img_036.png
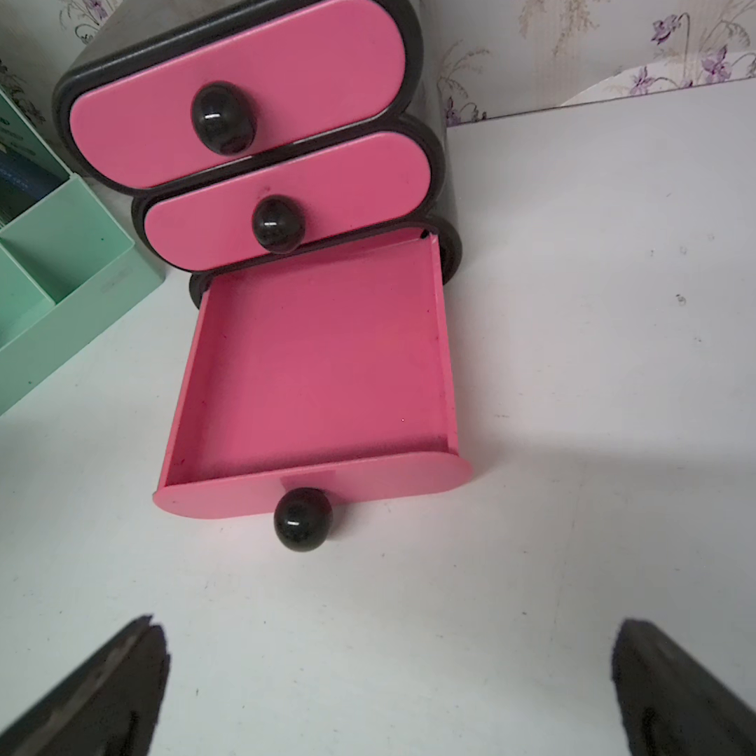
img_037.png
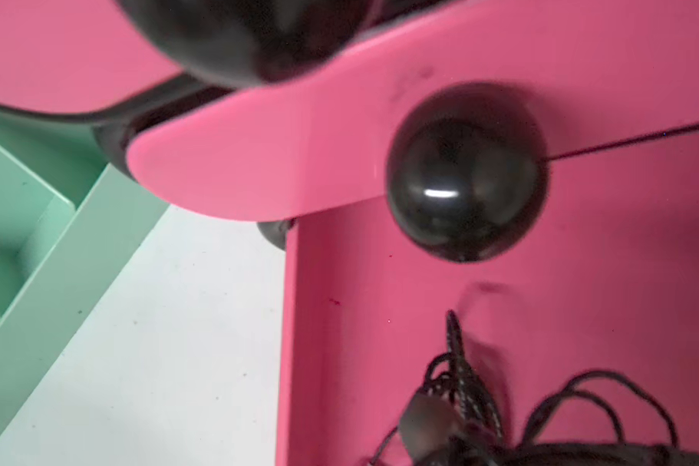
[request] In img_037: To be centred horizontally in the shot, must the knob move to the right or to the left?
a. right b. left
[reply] b. left
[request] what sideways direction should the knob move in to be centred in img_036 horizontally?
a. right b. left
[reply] a. right
